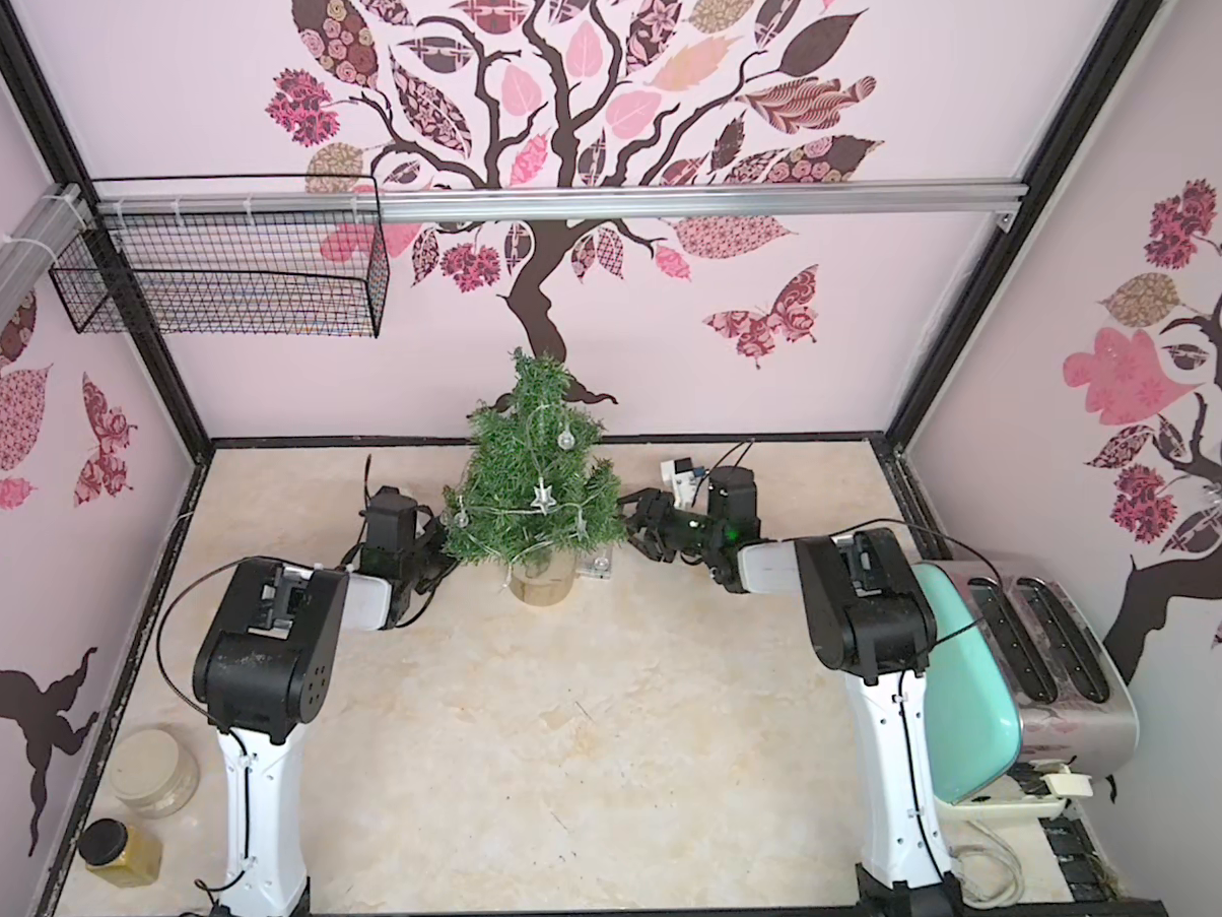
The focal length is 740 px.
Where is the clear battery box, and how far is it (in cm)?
(598, 572), 105.9 cm
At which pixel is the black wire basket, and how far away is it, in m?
(269, 272), 0.817 m
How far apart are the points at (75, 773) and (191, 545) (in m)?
0.335
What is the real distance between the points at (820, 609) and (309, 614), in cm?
45.5
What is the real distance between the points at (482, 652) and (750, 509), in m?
0.398
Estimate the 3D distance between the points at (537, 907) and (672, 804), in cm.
19.3
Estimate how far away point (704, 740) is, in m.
0.916
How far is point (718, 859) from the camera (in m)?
0.824
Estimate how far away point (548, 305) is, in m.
1.101
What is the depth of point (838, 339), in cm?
117.5
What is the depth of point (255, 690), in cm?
56.9
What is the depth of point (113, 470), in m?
1.034
